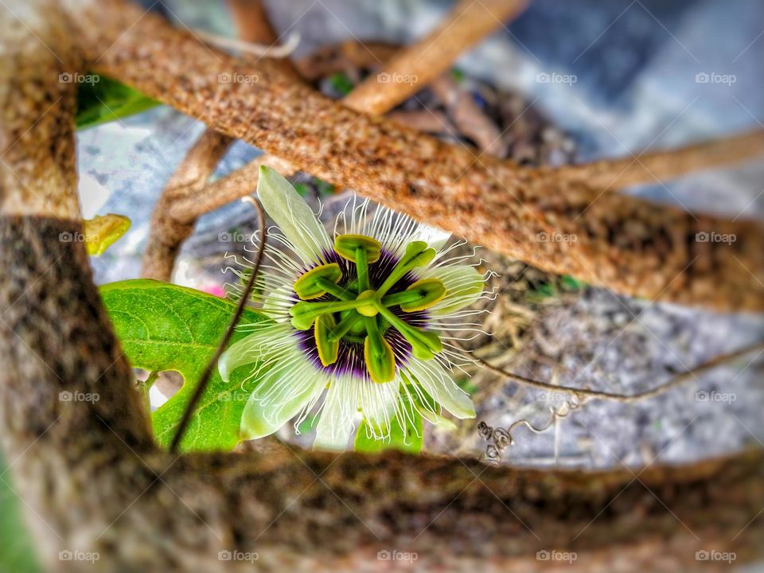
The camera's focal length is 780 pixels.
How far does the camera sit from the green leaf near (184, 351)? Estimated at 20.6 centimetres.
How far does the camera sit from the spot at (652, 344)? Estimated at 27.0 centimetres.
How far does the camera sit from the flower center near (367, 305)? Estimated at 19.6 centimetres.
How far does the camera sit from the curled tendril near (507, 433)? Estimated at 21.2 centimetres.
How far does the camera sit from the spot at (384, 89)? Estimated at 28.8 centimetres.
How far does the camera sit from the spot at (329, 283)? Estimated at 20.2 centimetres.
